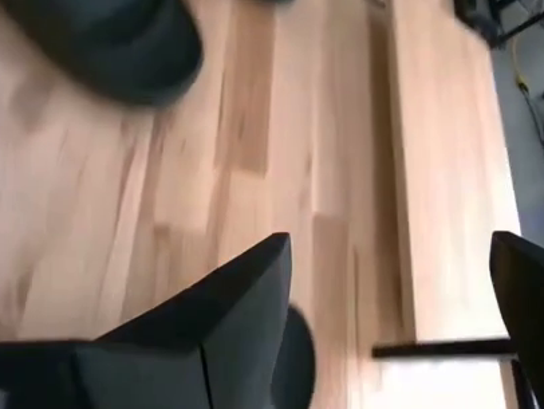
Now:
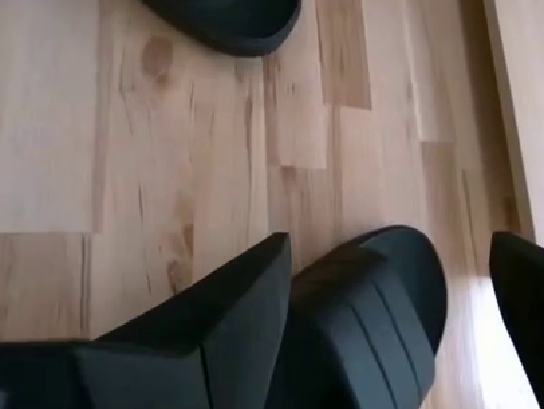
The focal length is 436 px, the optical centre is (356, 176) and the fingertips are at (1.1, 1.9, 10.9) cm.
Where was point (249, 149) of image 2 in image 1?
[120, 202]
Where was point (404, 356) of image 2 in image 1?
out of view
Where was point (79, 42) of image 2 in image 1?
out of view
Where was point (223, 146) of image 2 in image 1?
[89, 195]
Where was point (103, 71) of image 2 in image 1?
out of view
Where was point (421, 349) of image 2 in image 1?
out of view
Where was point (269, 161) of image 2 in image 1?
[141, 217]
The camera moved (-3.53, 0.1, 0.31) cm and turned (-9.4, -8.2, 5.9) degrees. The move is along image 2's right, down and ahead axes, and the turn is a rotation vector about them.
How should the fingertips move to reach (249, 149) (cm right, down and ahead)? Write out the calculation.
In image 1: (120, 202)
Lens distortion: small
Corrected for the turn = (120, 202) rotated by (9.4, 8.2, -5.9) degrees = (195, 150)
Shift in x = 195 - 249 = -54 px
Pixels from centre = 195 - 356 = -161 px
Depth = (focal length * move right - pixels from centre * move ahead) / shift = (436 * (-3.53) - (-161) * 0.31) / (-54) = (-1539.08 - (-49.91)) / (-54) = -1489.17 / (-54) = 27.6 cm
Right of the camera = (x - centre x) * depth / focal length = (249 - 356) * 27.6 / 436 = -6.8 cm
Down from the camera = (y - centre y) * depth / focal length = (149 - 176) * 27.6 / 436 = -1.7 cm
From the fingertips = (right, down, depth) - fingertips = (-6.8, -1.7, 27.6) - (1.1, 1.9, 10.9) = (-7.9, -3.6, 16.7) cm
Would closing now pinch that exact spot? no
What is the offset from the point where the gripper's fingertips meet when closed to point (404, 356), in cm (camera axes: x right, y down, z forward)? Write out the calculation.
In image 1: out of view, so can't triangulate
Depth ≈ 22.5 cm
Right of the camera = (x - centre x) * depth / focal length = (404 - 356) * 22.5 / 436 = 2.5 cm
Down from the camera = (y - centre y) * depth / focal length = (356 - 176) * 22.5 / 436 = 9.3 cm
From the fingertips = (right, down, depth) - fingertips = (2.5, 9.3, 22.5) - (1.1, 1.9, 10.9) = (1.4, 7.4, 11.6) cm
Would closing now pinch that exact spot? no
